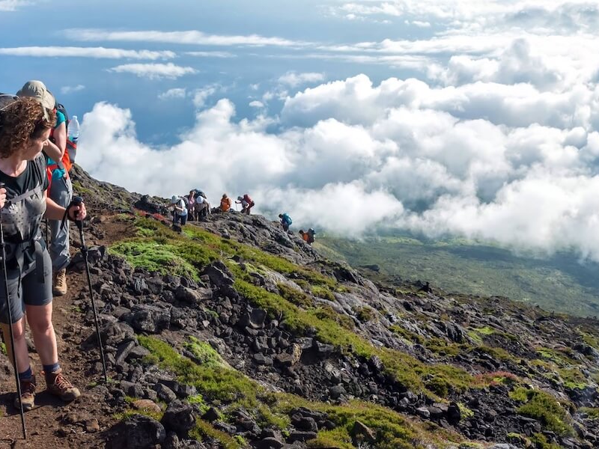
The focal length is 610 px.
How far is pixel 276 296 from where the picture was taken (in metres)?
22.6

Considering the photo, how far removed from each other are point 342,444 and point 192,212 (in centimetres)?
3566

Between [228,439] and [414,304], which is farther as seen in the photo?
[414,304]

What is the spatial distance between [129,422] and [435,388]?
15.2 meters

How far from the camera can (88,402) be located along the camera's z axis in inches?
434

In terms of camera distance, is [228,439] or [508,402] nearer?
[228,439]

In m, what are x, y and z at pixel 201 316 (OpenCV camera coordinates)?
(-2.96, 2.79, 18.41)

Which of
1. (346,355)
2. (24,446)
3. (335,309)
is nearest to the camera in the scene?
(24,446)

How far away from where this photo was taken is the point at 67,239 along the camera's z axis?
48.7ft

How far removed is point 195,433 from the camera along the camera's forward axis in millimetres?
10995

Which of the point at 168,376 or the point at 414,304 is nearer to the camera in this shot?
the point at 168,376

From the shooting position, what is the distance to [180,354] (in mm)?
15037

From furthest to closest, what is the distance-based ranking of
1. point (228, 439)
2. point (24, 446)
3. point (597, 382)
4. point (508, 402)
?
1. point (597, 382)
2. point (508, 402)
3. point (228, 439)
4. point (24, 446)

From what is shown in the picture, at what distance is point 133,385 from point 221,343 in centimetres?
548

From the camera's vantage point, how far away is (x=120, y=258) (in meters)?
20.1

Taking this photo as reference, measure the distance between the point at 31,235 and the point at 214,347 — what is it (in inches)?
335

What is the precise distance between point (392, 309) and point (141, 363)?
93.3ft

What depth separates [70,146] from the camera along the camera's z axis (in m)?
13.8

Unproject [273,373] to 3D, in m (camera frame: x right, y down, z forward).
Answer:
(-0.74, 4.29, 17.59)

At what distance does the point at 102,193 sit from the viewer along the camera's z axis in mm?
64872

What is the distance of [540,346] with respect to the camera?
5596cm

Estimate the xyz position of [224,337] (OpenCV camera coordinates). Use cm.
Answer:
(-224, 337, 1826)

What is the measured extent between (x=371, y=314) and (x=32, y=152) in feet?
82.9
